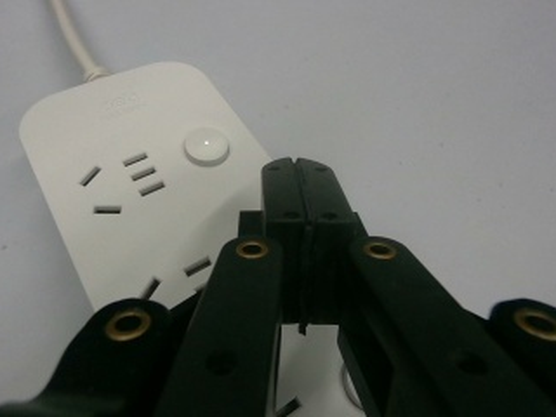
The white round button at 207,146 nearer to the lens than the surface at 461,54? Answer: Yes.
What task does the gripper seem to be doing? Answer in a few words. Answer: Probably pressing a power strip's button
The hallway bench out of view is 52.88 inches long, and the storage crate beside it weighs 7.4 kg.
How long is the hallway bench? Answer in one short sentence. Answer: The hallway bench is 52.88 inches long.
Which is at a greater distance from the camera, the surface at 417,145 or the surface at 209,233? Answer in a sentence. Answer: From the camera's viewpoint, the farther of the surface at 417,145 and the surface at 209,233 is the surface at 417,145.
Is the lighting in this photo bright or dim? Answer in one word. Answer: Dim
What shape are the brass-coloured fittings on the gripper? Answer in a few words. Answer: Small round rings
